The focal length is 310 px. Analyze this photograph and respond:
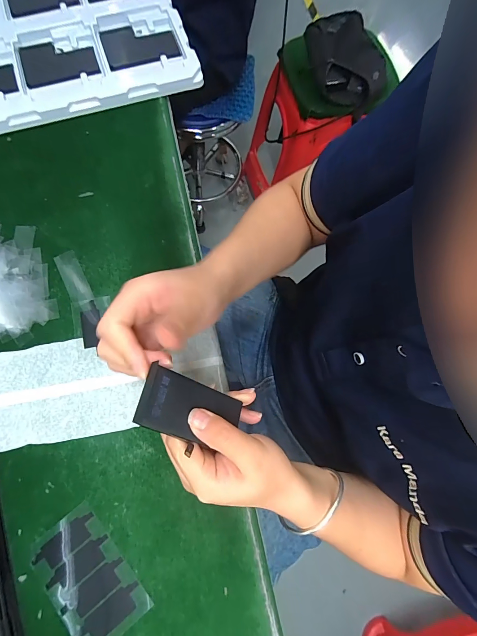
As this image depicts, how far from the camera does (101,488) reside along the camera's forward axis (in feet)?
0.765

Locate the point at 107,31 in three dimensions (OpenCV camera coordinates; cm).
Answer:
(-17.2, -35.9, 40.5)

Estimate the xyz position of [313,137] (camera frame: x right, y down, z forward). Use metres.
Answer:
(0.186, -0.470, 0.895)

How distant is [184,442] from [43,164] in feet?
1.128

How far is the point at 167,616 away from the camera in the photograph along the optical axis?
0.683ft

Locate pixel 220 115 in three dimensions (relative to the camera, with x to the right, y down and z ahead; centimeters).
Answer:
(-5.8, -51.2, 83.9)

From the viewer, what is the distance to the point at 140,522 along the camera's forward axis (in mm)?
228

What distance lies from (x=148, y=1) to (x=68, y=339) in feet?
1.506

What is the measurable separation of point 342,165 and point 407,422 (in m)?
0.224

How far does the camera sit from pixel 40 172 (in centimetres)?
32.8

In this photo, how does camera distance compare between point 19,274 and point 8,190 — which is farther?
point 8,190

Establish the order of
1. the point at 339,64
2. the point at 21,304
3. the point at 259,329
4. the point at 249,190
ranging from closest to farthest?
the point at 21,304
the point at 259,329
the point at 339,64
the point at 249,190

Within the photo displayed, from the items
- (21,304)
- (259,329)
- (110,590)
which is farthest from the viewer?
(259,329)

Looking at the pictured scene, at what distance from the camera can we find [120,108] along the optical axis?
14.75 inches

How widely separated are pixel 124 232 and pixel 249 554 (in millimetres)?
321

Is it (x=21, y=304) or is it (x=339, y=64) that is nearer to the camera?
(x=21, y=304)

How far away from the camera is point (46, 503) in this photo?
0.223 m

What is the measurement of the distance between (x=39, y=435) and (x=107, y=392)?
0.068 m

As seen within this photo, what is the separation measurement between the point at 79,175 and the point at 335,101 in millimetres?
750

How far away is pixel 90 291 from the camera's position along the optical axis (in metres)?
0.291

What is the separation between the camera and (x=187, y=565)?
221 millimetres

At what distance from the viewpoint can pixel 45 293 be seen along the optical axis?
0.934ft

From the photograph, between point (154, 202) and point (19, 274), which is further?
point (154, 202)
